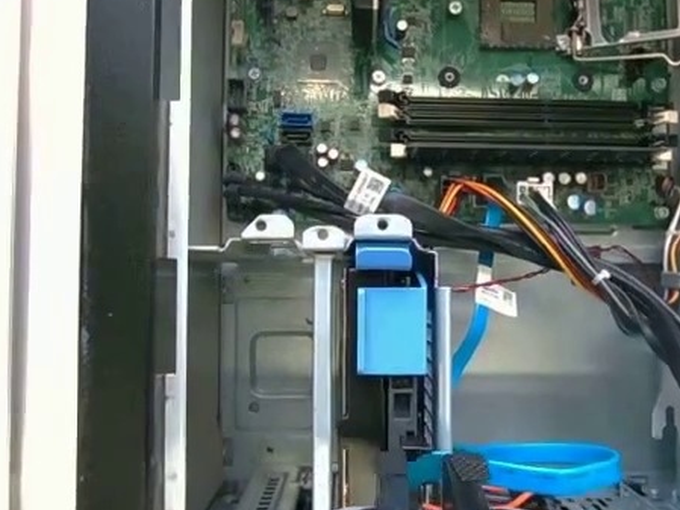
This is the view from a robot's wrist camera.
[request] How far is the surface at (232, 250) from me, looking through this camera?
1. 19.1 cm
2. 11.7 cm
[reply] 1
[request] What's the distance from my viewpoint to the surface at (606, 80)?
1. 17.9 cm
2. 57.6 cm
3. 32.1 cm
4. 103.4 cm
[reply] 3
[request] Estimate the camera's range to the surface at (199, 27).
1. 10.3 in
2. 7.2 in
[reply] 1
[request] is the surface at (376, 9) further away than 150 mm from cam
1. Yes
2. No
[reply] 1
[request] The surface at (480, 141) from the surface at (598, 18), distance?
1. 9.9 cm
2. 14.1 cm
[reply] 1
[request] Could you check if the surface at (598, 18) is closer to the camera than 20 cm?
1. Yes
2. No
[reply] 2
